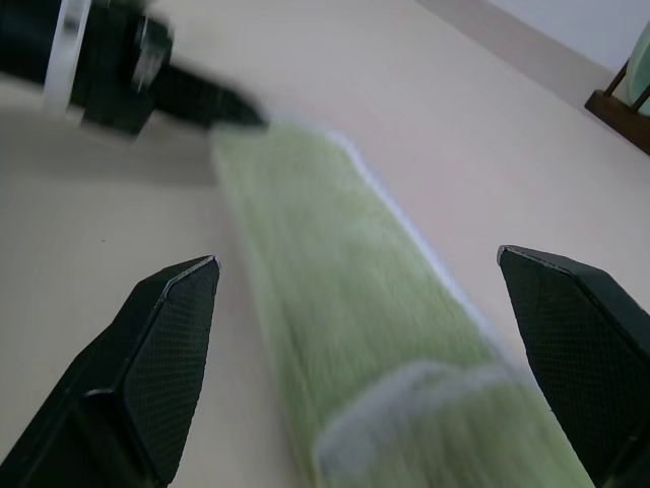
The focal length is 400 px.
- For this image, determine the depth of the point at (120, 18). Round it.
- About 18 cm from the camera.
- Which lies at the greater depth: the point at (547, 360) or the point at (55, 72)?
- The point at (55, 72) lies farther out.
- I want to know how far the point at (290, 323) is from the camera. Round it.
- Looks like 18 cm.
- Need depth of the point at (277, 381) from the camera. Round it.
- 16 cm or so.
